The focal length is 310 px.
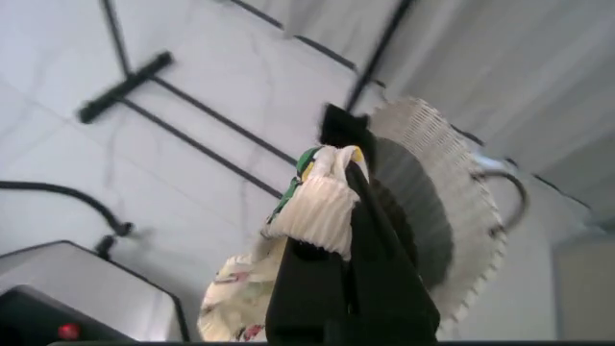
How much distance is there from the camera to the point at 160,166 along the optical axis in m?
0.979

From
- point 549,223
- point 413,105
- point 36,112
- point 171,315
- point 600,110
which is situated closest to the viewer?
point 171,315

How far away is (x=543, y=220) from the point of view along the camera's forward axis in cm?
130.9

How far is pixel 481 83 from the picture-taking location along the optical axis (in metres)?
1.218

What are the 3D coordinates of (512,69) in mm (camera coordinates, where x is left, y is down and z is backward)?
(-764, -385, -1136)

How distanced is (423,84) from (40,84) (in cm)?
139.9

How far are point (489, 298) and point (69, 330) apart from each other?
1171 mm

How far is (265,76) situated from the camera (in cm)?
129.1

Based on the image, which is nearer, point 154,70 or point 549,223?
point 154,70

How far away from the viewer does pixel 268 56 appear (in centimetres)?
135.6

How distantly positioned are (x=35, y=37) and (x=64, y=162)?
1.780 ft

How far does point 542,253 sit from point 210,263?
125.6cm

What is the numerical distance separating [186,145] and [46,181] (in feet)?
1.287

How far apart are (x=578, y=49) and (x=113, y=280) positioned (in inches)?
56.90

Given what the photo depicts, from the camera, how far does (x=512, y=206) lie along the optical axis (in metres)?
1.303

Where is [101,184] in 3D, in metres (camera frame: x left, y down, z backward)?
(0.596, 0.030, -0.904)

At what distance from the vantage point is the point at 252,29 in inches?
55.47

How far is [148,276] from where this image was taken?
32.44 inches

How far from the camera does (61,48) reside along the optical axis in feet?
3.597

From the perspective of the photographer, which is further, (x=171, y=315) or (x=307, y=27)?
(x=307, y=27)

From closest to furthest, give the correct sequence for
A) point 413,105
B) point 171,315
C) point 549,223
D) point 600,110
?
1. point 171,315
2. point 413,105
3. point 600,110
4. point 549,223

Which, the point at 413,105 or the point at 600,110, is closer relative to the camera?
the point at 413,105

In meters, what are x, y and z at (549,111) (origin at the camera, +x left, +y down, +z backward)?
(-0.914, -0.233, -1.154)
